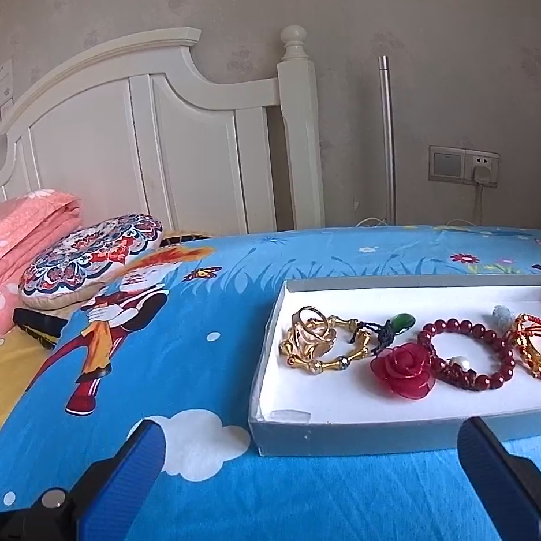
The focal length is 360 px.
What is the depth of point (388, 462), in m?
0.20
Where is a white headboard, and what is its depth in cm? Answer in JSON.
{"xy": [125, 127], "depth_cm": 82.7}
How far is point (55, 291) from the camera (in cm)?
57.1
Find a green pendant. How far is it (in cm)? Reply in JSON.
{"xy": [400, 322], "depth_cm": 30.2}
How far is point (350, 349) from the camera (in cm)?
28.4
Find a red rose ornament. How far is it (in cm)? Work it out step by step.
Position in the image: (404, 369)
Edge pixels: (387, 348), (428, 391)
Span in pixels = sqrt((428 - 387)^2 + (391 - 348)^2) = 59 px
Physical span: about 4.1 cm
Depth = focal length * physical span / span in pixels = 360 * 4.1 / 59 = 25.0 cm
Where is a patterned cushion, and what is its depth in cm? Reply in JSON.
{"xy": [80, 262], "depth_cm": 60.0}
